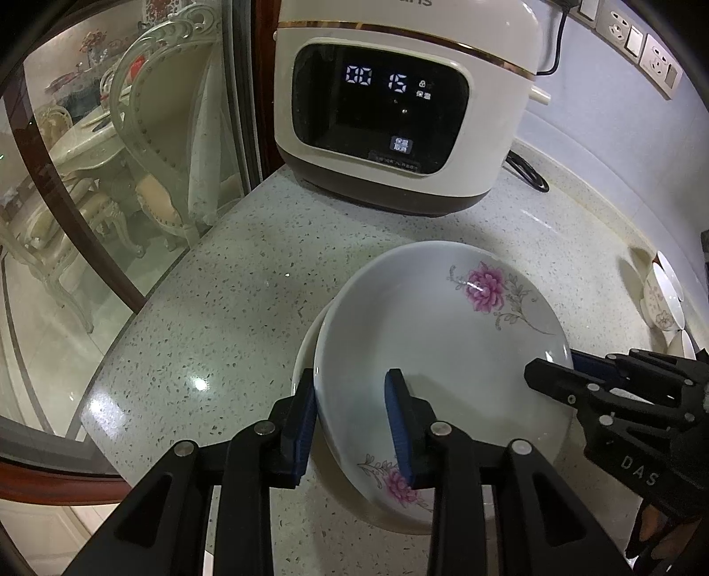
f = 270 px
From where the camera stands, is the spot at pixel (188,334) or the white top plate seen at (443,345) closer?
The white top plate seen at (443,345) is closer to the camera.
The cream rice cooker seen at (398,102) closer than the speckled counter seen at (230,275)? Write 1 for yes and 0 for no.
1
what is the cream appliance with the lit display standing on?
It's standing on a speckled counter.
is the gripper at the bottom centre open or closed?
It's open, with its two black fingers apart.
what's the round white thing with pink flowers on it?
It's a plate.
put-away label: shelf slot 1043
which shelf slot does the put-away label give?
slot 1043
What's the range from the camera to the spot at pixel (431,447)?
The depth is 7.0 cm.
